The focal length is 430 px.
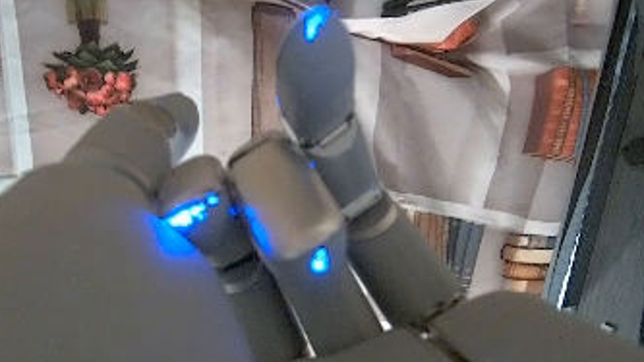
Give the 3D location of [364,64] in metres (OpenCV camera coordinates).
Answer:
(0.042, -0.119, 0.543)

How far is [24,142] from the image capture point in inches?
16.42

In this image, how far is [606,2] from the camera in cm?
61.9

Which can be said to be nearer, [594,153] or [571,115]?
[571,115]

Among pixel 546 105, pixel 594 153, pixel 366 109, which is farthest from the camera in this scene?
pixel 594 153

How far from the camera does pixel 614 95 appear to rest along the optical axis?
64.93 inches

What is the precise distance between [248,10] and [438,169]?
0.30 meters

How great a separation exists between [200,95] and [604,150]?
156.0 cm

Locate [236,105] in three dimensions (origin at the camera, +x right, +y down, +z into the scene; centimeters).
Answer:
(-9.7, -7.6, 48.3)

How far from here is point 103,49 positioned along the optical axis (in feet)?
1.44

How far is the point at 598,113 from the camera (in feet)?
5.42

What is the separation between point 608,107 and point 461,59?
1253 mm

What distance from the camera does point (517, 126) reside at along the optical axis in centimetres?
63.7

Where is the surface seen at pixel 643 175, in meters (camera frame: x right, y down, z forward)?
(0.931, 0.005, 1.561)

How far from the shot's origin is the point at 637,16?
1.66 metres

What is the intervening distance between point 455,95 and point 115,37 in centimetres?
41.3

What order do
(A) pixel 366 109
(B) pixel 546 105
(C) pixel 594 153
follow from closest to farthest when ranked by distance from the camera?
(A) pixel 366 109 → (B) pixel 546 105 → (C) pixel 594 153

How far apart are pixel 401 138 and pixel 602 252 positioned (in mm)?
1336

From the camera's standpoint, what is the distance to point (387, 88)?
22.15 inches

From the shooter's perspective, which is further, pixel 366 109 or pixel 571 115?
pixel 571 115

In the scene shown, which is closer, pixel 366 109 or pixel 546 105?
pixel 366 109

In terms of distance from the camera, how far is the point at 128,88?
45.0cm

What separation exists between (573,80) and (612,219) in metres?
1.19
